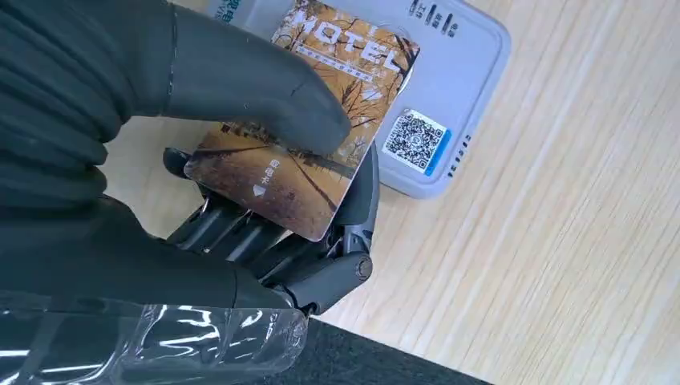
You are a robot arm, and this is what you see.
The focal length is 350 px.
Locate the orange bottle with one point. Can't see any orange bottle
Range to point column 183, row 134 in centimeters? Roughly 17.3 centimeters
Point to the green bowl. Not in frame
Find the grey card reader and give the pixel. column 449, row 88
